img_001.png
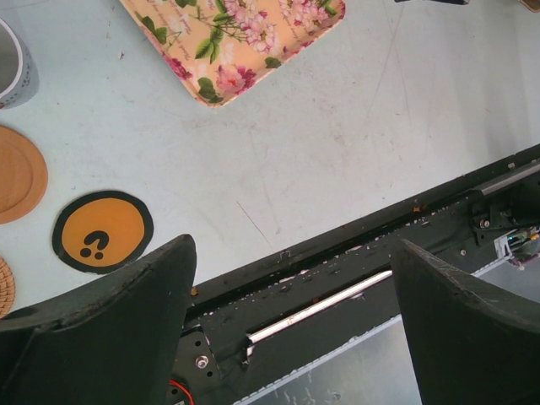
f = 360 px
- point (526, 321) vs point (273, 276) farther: Point (273, 276)
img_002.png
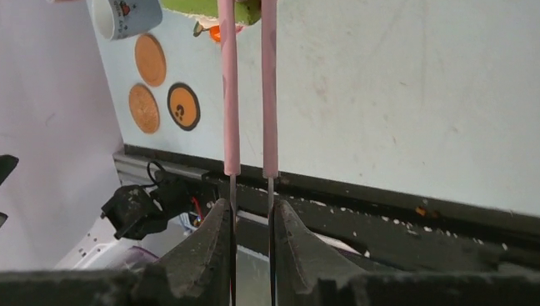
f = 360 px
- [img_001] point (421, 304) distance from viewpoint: 11.0 cm
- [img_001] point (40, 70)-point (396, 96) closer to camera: Point (40, 70)
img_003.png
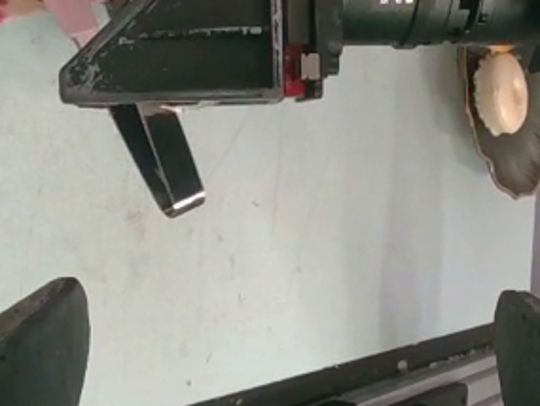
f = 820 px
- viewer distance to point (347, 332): 58.7 cm
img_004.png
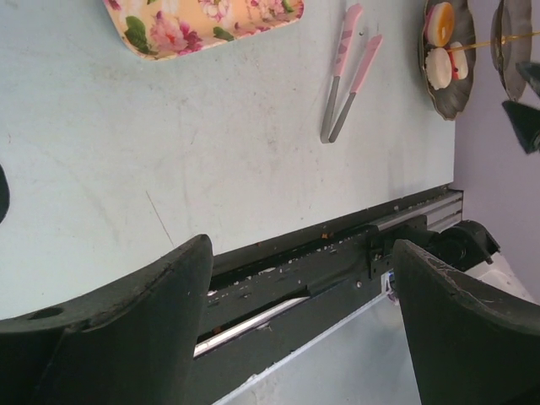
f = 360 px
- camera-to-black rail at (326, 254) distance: 48.6 cm
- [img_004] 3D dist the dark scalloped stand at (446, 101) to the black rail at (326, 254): 39.1 cm
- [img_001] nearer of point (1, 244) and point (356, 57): Point (1, 244)
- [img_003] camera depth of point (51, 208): 38.6 cm
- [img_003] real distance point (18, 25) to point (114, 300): 14.3 cm
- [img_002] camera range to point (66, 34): 77.7 cm
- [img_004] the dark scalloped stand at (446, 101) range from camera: 64.1 cm
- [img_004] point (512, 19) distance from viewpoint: 52.9 cm
